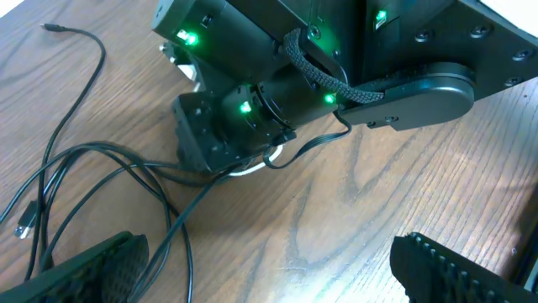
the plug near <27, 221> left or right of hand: Left.
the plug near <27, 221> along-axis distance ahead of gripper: 16.5 centimeters.
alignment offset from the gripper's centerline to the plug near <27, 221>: 27.1 centimeters left and 13.0 centimeters down.
